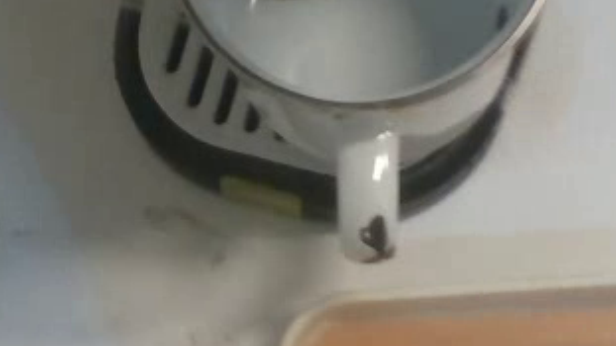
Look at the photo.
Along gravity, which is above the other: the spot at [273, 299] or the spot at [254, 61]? The spot at [254, 61]
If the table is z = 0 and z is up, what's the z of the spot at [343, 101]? 97 millimeters
